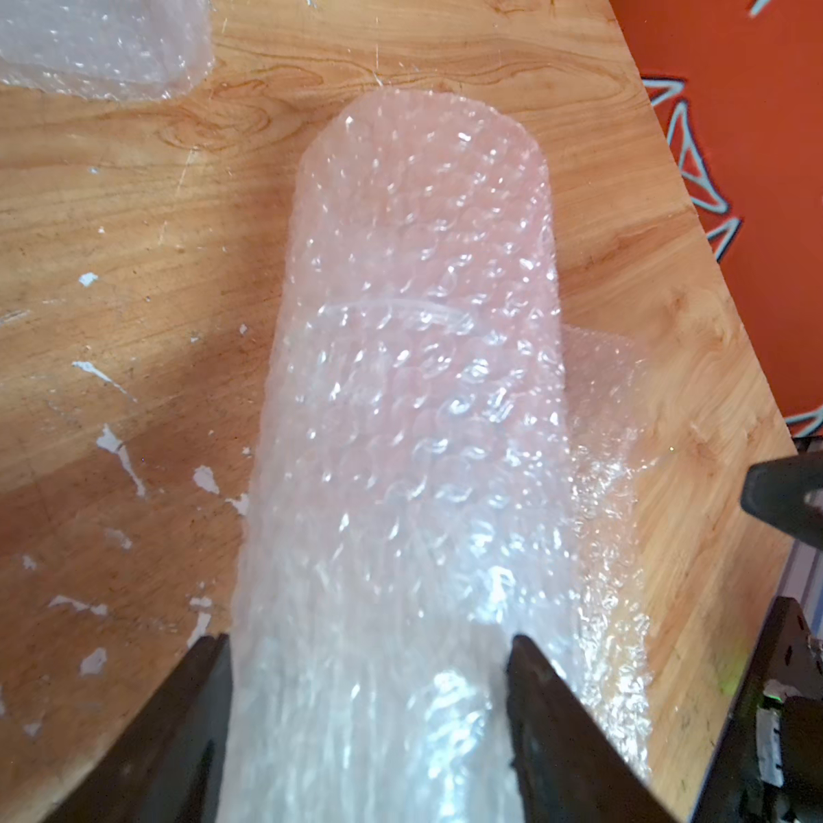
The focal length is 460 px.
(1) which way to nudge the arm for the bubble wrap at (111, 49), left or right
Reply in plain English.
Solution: Relative to the end effector, the bubble wrap at (111, 49) falls on the left.
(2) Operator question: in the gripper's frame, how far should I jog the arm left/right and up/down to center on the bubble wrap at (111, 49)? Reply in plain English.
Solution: The alignment correction needed for the bubble wrap at (111, 49) in the tool frame is 3.4 in to the left and 4.6 in up.
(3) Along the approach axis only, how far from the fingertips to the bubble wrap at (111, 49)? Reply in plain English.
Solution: Ignoring sideways offset, the bubble wrap at (111, 49) is ahead of the fingertips along the gripper's axis by 4.9 in.
